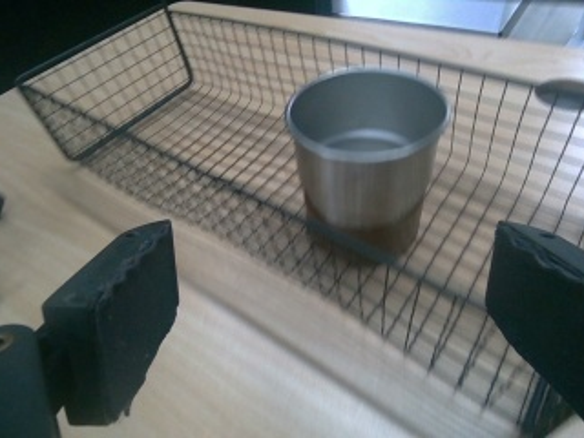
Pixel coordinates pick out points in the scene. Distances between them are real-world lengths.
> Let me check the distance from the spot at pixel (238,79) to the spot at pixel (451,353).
32.9 centimeters
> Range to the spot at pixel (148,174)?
32.1 centimeters
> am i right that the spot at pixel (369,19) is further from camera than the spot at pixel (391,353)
yes
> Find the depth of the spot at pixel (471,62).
37.2 centimeters
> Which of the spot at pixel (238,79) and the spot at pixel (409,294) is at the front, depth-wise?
the spot at pixel (409,294)
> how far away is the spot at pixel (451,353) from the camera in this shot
19.1 centimeters
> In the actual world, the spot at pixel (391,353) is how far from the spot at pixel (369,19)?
201.4 centimeters
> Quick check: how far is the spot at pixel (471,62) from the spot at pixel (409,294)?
26.9 centimeters
